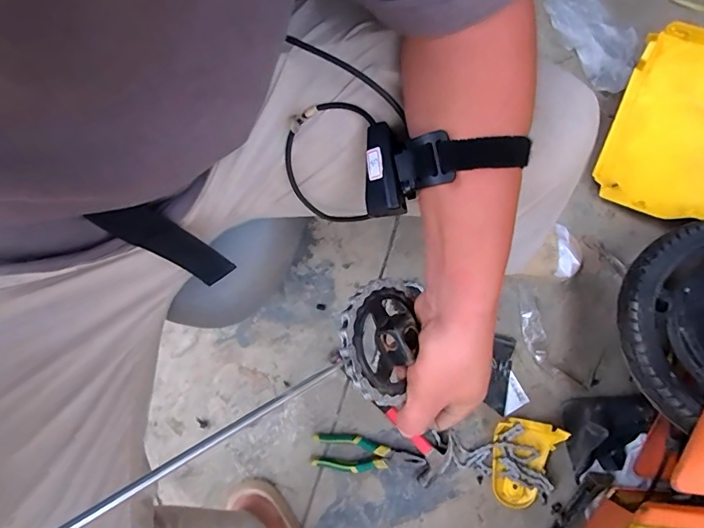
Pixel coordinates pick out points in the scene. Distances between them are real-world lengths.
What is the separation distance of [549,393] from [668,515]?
0.964 ft

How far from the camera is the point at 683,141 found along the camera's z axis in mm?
765

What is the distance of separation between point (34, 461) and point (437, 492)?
2.086 ft

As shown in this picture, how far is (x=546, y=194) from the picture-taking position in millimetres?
413

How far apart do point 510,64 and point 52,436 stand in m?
0.419

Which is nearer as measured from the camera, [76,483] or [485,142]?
[485,142]

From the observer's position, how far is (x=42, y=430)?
1.122 ft

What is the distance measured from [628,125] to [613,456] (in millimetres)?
610

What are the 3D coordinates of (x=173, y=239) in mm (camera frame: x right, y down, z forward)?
(-145, -20, 371)

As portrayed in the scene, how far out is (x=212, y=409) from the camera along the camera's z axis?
2.732 feet

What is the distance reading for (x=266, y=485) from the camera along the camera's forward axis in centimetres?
79.2

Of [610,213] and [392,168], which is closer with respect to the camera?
[392,168]

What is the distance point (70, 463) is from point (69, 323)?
10.9 cm

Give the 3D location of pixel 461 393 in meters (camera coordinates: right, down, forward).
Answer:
(0.079, 0.092, 0.306)

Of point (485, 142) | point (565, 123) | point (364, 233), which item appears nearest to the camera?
point (485, 142)

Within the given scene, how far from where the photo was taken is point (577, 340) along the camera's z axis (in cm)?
82.2

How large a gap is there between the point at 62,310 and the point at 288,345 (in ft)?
1.590

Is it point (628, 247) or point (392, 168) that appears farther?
point (628, 247)

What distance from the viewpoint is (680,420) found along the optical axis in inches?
23.76

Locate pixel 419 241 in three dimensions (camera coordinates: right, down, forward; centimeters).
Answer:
(13.3, -4.3, 84.5)

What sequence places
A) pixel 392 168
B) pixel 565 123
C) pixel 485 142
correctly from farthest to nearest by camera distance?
pixel 565 123 → pixel 392 168 → pixel 485 142

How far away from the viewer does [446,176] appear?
0.294 meters

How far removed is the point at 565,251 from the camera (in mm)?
775
